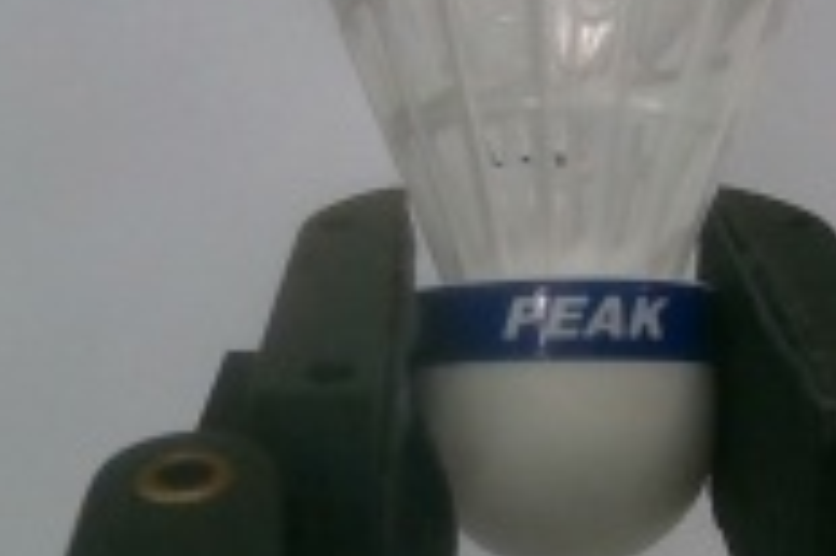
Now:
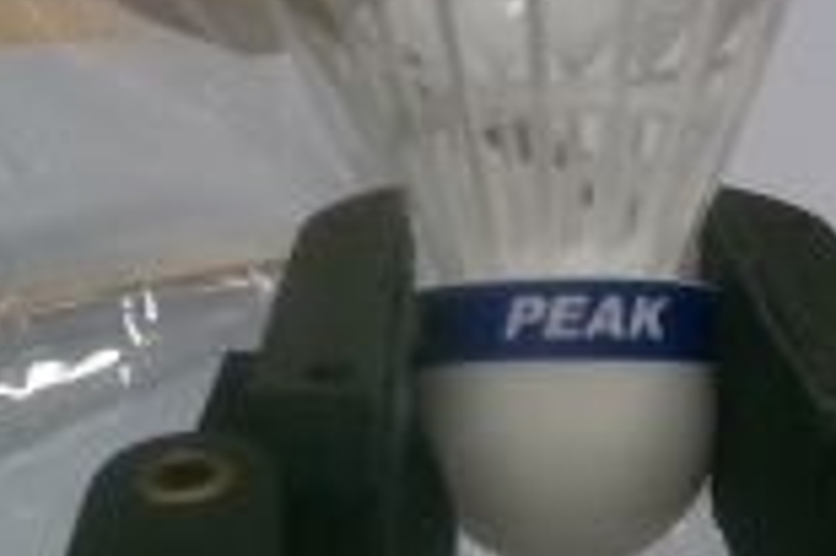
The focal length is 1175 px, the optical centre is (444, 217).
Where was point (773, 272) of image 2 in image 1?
on the gripper
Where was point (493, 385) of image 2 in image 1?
moved
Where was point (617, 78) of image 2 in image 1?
moved
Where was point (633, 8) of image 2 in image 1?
moved
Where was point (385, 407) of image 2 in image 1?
on the gripper
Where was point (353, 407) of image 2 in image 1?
on the gripper
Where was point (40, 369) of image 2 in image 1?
out of view
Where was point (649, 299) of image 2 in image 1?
moved
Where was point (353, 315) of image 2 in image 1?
on the gripper
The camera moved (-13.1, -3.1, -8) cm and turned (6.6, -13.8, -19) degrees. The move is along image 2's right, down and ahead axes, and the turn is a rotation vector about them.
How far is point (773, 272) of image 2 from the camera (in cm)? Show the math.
In image 1: it moves with the camera, so can't triangulate
Estimated depth ≈ 9.0 cm
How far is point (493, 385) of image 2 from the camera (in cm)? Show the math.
In image 1: it moved, so can't triangulate
Estimated depth ≈ 9.0 cm
